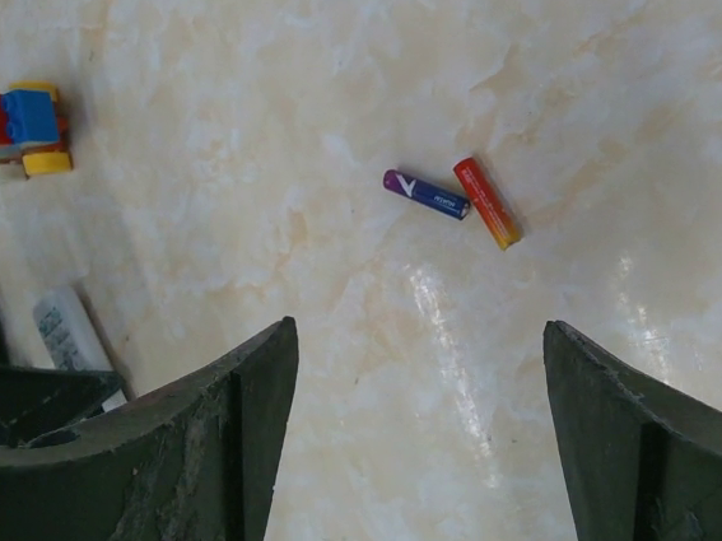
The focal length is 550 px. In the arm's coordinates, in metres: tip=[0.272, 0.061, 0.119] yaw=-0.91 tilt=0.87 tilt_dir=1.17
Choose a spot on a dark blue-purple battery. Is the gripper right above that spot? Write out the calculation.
Dark blue-purple battery: pixel (417, 190)
Spot straight below the gripper: (544, 272)
Error right in the picture ≈ -0.059 m
Error up in the picture ≈ 0.035 m
Picture right, in the arm's axes = (cos(yaw), sin(yaw)) = (cos(-0.91), sin(-0.91)) = (0.614, -0.790)
Picture up, in the arm's axes = (-sin(yaw), cos(yaw)) = (0.790, 0.614)
Move = error right · picture right + error up · picture up = -0.059 · (0.614, -0.790) + 0.035 · (0.790, 0.614) = (-0.009, 0.068) m
Goal = tip + move = (0.272, 0.061) + (-0.009, 0.068) = (0.263, 0.129) m
Length of the move = √((-0.009)² + 0.068²) = 0.069 m
Lined up (within 0.02 m)? 0.069 ≥ 0.02, so no
